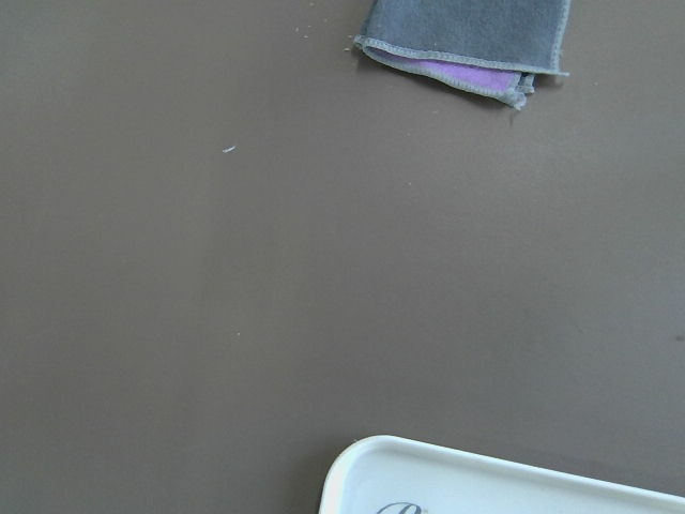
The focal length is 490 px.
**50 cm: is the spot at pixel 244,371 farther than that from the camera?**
no

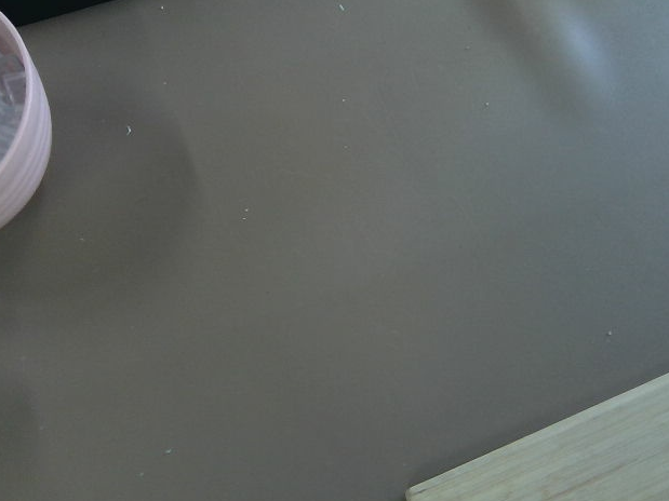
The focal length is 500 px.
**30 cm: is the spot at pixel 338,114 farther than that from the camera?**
yes

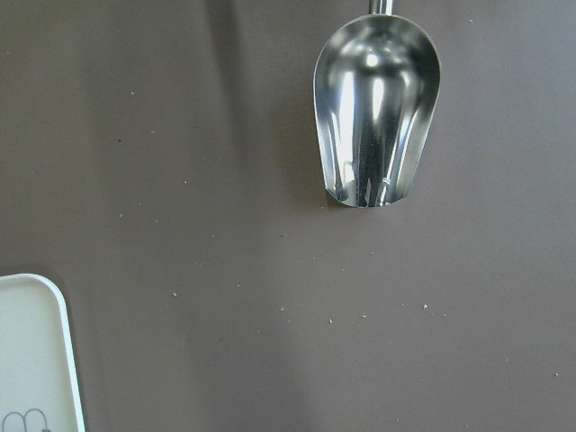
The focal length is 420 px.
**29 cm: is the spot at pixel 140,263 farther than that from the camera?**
yes

